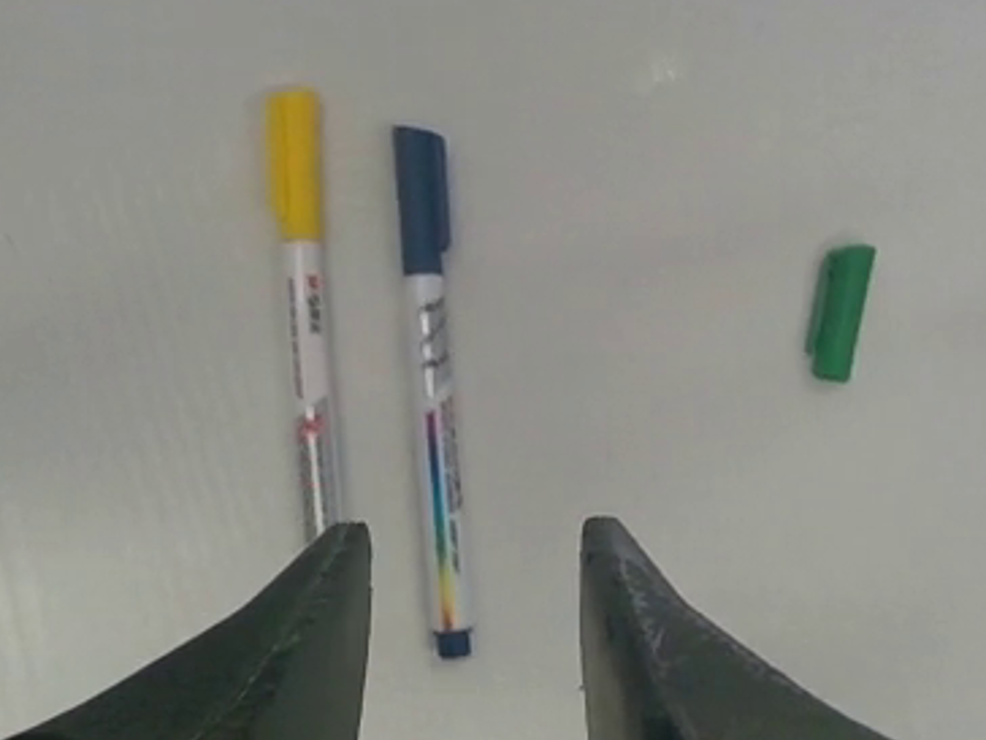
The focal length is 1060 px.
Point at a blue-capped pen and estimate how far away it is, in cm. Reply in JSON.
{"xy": [421, 150], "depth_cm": 28.0}
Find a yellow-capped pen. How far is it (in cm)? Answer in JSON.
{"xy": [293, 109], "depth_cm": 27.1}
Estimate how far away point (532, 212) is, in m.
0.297
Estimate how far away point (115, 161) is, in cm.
26.6
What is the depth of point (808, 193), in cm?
32.4
